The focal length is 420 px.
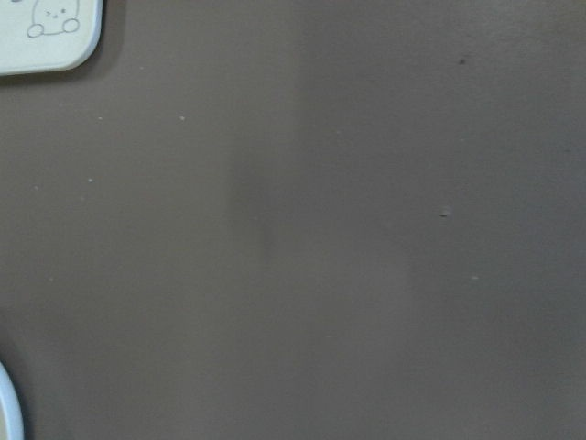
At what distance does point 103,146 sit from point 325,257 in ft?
0.68

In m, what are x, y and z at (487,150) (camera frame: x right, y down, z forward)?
(0.116, -0.041, 0.254)

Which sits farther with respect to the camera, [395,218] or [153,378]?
[153,378]

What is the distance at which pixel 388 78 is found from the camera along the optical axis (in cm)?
27.5

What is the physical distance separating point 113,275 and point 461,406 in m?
0.27

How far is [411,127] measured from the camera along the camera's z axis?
0.27 metres

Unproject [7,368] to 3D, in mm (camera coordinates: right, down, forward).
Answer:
(-257, 134, 377)

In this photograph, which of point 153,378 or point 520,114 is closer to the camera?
point 520,114

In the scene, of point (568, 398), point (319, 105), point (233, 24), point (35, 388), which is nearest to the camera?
point (568, 398)

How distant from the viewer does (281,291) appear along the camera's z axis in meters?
0.29

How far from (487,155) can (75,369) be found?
35.4 centimetres

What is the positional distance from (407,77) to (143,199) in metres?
0.22

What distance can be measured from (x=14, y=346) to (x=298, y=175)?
0.989ft

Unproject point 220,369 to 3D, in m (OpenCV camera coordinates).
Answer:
(-0.054, 0.110, 0.309)

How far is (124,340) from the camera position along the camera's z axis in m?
0.34

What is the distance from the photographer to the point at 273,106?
0.30 m

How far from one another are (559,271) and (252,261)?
0.628ft

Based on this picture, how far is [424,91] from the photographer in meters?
0.27

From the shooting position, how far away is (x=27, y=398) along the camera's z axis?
36.8 centimetres

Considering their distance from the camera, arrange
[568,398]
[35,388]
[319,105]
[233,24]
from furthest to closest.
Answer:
[35,388] → [233,24] → [319,105] → [568,398]

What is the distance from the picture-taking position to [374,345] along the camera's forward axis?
27.3 cm

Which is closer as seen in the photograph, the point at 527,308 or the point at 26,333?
the point at 527,308

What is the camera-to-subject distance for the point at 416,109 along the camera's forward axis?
26.8cm
